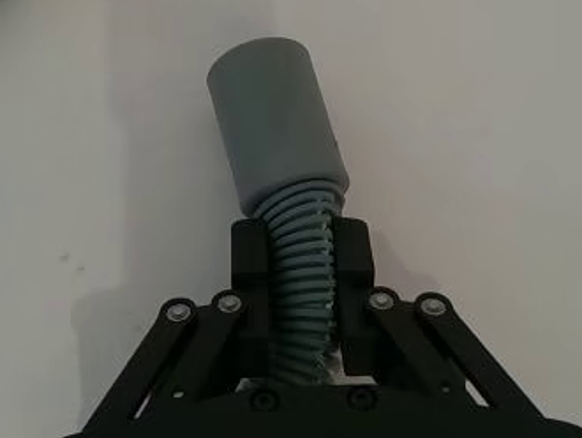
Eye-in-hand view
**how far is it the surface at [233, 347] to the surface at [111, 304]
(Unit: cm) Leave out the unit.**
4.1

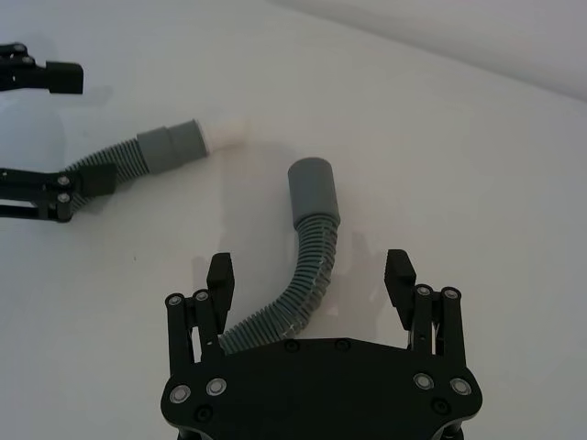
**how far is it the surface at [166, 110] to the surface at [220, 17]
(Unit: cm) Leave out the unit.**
10.3

